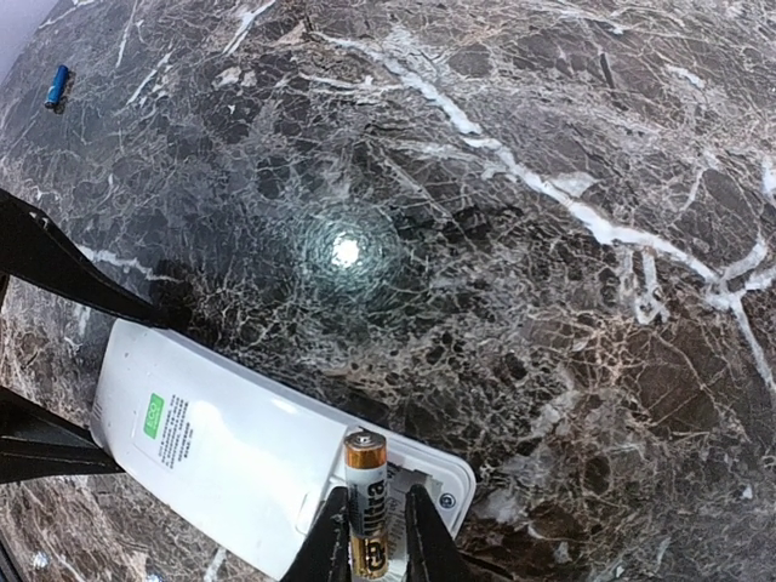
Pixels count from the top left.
Which of the blue battery @ [61, 79] or the grey-and-gold battery @ [365, 448] could be slid left, as the camera sees it, without getting any closer to the other?
the blue battery

Working right-to-left across the frame, which of the grey-and-gold battery @ [365, 448] and the blue battery @ [61, 79] gets handled last, the blue battery @ [61, 79] or the grey-and-gold battery @ [365, 448]?
the blue battery

Printing this photo line by line beginning at the top, would the blue battery @ [61, 79] start printing earlier than the grey-and-gold battery @ [365, 448]?
yes

